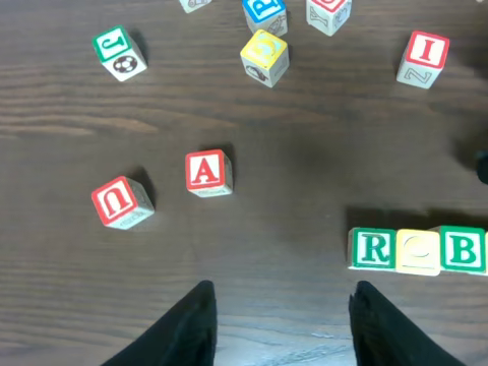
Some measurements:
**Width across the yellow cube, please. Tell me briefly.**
Somewhere near 0.040 meters.

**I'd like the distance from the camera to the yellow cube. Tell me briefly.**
I'd say 0.273 meters.

